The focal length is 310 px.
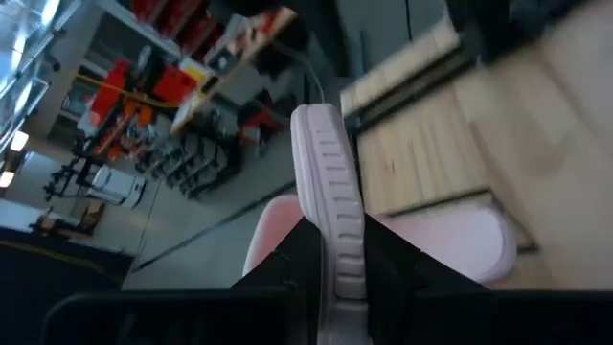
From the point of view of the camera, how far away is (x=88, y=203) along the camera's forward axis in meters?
5.724

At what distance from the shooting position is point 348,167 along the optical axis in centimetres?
9.9

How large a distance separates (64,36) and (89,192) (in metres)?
2.500

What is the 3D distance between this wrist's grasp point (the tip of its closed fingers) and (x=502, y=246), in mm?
254

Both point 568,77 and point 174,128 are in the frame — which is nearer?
point 568,77

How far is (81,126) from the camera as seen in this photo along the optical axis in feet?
9.014

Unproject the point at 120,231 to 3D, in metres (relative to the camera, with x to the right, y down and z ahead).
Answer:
(-3.350, 0.999, 5.473)

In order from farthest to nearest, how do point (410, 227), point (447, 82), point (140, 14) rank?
point (140, 14) → point (447, 82) → point (410, 227)

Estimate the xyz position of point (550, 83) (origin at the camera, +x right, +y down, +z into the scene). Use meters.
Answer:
(0.390, -0.147, 0.495)

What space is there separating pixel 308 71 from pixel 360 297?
3013 millimetres

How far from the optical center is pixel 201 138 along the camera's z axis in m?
3.049

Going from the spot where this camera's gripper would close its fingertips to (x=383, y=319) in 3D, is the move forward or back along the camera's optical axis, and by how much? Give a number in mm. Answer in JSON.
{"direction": "back", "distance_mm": 37}

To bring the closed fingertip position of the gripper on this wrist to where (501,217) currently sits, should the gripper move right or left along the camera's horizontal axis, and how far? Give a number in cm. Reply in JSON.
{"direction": "right", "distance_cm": 18.2}

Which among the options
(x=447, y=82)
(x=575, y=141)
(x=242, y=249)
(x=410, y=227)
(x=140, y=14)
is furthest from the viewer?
(x=140, y=14)

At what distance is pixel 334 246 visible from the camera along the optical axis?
0.281 ft

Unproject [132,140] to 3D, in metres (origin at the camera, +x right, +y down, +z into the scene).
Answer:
(-1.594, -0.316, 2.793)

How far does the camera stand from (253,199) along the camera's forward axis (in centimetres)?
278.2

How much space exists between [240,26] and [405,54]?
6.000ft

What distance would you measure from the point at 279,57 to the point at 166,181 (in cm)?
192.7

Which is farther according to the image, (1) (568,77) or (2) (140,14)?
(2) (140,14)

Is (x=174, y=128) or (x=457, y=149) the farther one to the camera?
(x=174, y=128)

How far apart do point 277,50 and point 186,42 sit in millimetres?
2754

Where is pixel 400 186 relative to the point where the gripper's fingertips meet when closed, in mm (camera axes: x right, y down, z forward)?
(176, 3, 517)

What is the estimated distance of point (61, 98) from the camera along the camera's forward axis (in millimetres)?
4875

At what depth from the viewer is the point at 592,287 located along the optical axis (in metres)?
0.366

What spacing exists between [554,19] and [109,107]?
9.226 ft

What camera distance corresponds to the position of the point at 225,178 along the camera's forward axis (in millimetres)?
3387
